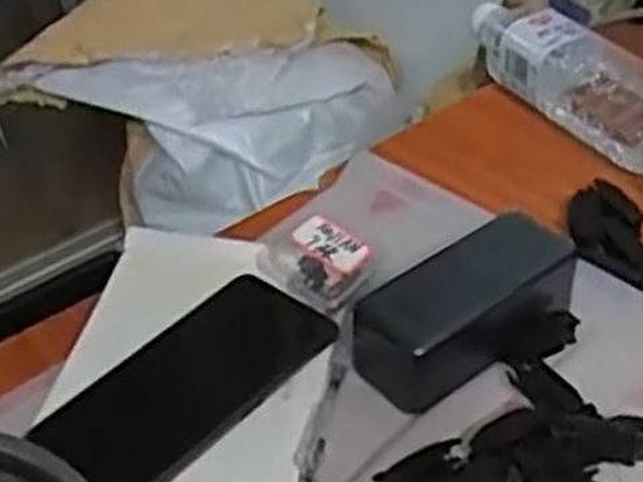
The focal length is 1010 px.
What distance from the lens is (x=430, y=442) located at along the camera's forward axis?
1.682 ft

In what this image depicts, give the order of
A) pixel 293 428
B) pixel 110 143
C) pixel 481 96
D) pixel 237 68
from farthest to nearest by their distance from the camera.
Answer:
pixel 110 143 > pixel 237 68 > pixel 481 96 > pixel 293 428

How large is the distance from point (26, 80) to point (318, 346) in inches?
29.68

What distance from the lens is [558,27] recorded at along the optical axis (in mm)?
717

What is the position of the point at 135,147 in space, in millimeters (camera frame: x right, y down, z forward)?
(-237, -119, 1280)

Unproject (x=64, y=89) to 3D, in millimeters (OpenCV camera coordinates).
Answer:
(-309, -182, 1199)

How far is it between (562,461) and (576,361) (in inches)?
3.17

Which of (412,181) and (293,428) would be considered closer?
(293,428)

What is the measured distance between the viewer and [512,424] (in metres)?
0.517

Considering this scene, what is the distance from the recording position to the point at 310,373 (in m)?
0.550

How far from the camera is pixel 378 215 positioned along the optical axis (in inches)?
25.80

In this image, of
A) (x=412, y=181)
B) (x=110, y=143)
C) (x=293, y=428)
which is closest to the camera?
(x=293, y=428)

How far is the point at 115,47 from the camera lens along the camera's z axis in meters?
1.193

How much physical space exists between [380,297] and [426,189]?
0.140 m

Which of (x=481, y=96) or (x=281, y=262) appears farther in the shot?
(x=481, y=96)

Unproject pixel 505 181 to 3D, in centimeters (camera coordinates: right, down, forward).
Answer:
(13.1, -4.2, 71.5)

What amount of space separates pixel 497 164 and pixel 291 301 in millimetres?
214

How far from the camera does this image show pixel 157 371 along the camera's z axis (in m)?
0.556

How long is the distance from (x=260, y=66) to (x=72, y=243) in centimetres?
43.3

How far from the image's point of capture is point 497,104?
718 millimetres

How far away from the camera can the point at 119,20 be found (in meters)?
1.194

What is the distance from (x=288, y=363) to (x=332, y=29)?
28.76 inches

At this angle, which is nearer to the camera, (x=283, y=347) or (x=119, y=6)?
(x=283, y=347)
